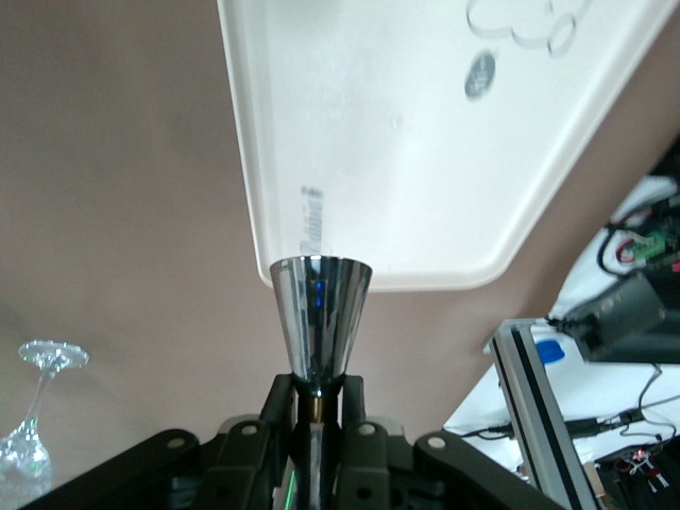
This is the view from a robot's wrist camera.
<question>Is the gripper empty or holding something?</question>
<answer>holding something</answer>
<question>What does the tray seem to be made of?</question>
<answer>It seems to be made of plastic.</answer>
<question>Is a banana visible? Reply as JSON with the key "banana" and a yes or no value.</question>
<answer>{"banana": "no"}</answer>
<question>From the camera, how far is the surface at <324, 61>? Give it in centimeters. Tell me briefly.</question>
<answer>Looks like 22.3 cm.</answer>
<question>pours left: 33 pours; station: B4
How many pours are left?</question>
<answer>33 pours</answer>
